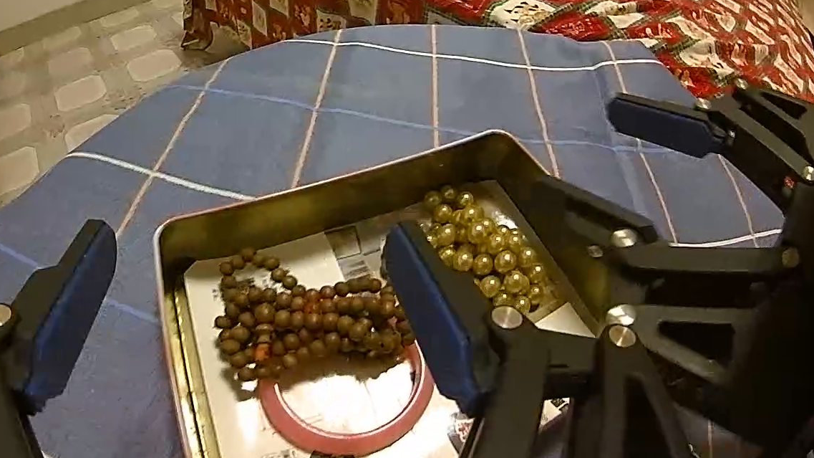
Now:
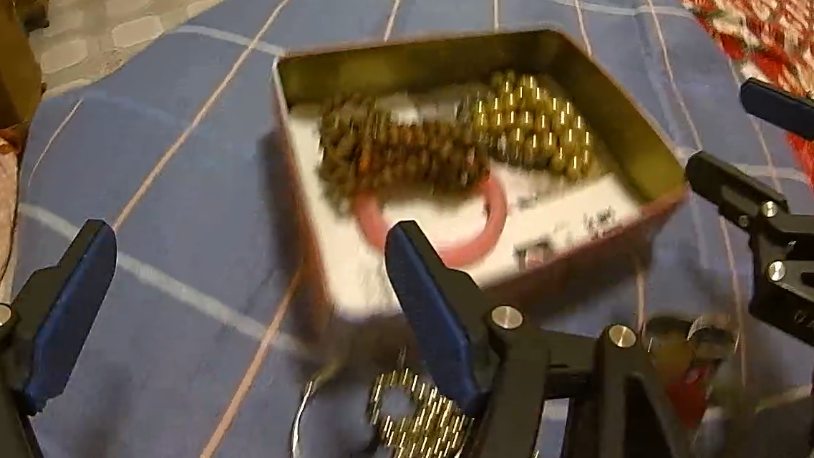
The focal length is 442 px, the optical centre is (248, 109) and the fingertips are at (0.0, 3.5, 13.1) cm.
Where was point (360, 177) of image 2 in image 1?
[258, 365]
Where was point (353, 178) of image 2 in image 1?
[251, 364]
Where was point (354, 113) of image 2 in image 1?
[252, 285]
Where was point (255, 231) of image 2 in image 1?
[153, 413]
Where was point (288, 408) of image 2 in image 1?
out of view
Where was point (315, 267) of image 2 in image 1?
out of view
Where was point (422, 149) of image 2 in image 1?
[329, 330]
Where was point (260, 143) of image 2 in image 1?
[154, 312]
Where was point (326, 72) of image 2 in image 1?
[223, 227]
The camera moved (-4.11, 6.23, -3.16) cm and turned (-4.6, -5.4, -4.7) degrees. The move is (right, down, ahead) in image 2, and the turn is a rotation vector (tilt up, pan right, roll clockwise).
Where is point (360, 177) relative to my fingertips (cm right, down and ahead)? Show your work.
Same point in image 1: (258, 365)
Lens distortion: too large to triangulate
Depth by eye ~ 20.4 cm
Right of the camera = (x - centre x) * depth / focal length = (360 - 248) * 20.4 / 442 = 5.2 cm
Down from the camera = (y - centre y) * depth / focal length = (177 - 109) * 20.4 / 442 = 3.1 cm
From the fingertips = (right, down, depth) - fingertips = (5.2, 3.1, 20.4) - (0.0, 3.5, 13.1) = (5.2, -0.4, 7.3) cm
Would closing now pinch that exact spot? no
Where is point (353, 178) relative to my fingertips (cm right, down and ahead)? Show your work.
Same point in image 1: (251, 364)
Lens distortion: too large to triangulate
Depth by eye ~ 20.6 cm
Right of the camera = (x - centre x) * depth / focal length = (353 - 248) * 20.6 / 442 = 4.9 cm
Down from the camera = (y - centre y) * depth / focal length = (178 - 109) * 20.6 / 442 = 3.2 cm
From the fingertips = (right, down, depth) - fingertips = (4.9, 3.2, 20.6) - (0.0, 3.5, 13.1) = (4.9, -0.3, 7.5) cm
Would closing now pinch that exact spot? no
